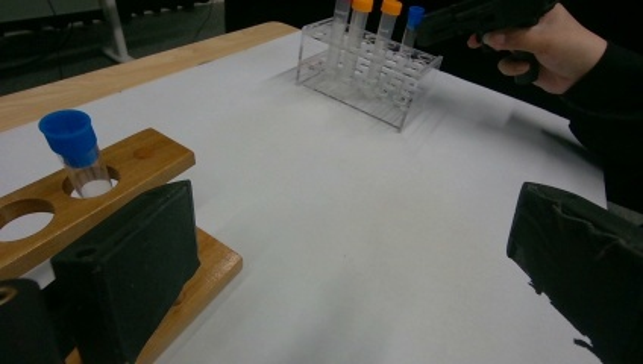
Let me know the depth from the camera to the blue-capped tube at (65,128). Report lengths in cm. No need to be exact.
13 cm.

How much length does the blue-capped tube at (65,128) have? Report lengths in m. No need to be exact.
0.04 m.

